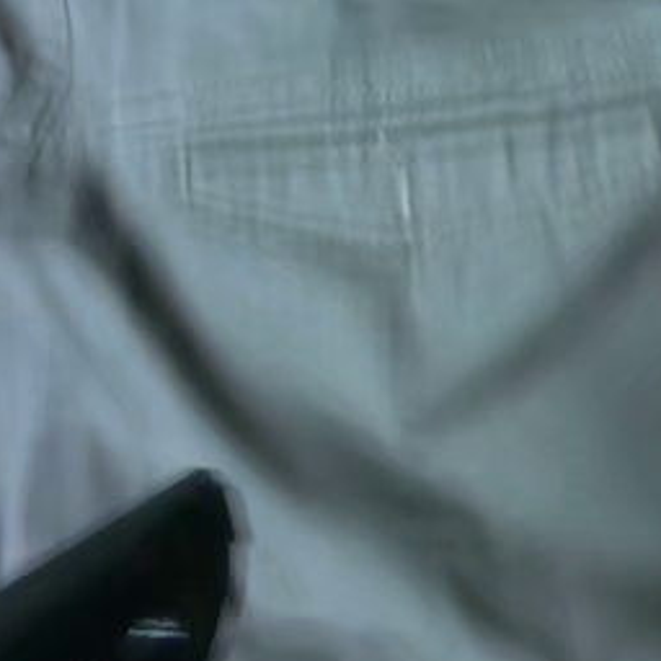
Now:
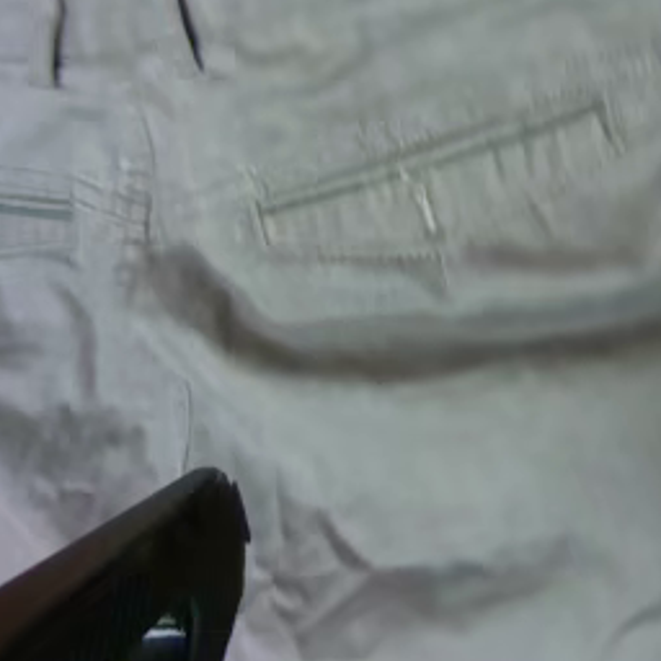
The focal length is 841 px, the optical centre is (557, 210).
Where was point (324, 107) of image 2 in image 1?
[294, 29]
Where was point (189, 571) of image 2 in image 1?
on the gripper
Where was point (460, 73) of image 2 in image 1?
[481, 21]
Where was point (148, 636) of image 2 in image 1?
on the gripper
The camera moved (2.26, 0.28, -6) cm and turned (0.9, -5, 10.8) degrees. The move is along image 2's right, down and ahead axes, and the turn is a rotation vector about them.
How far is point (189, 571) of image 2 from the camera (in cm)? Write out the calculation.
Match in image 1: it moves with the camera, so can't triangulate
Depth ≈ 8.2 cm
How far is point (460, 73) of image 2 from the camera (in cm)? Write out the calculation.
Match in image 1: (481, 21)
Lens distortion: small
With the camera's turn undone = (481, 21) rotated by (-0.9, 5, -10.8) degrees = (522, 46)
Parallax in x = 522 − 460 = 62 px
Pixels from centre = 522 − 557 = -35 px
Depth = (focal length × move right − pixels from centre × move ahead) / parallax = (841 × 2.26 − (-35) × (-6)) / 62 = (1900.66 − 210) / 62 = 1690.66 / 62 = 27.3 cm
